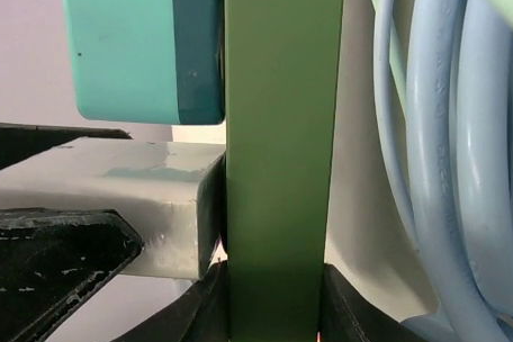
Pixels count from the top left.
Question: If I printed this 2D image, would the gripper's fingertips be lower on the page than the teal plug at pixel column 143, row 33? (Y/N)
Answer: Y.

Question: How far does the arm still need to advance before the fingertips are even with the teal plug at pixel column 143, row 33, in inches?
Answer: Roughly 1.4in.

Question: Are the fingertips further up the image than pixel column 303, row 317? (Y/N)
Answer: Y.

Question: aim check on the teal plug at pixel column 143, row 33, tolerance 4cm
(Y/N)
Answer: N.

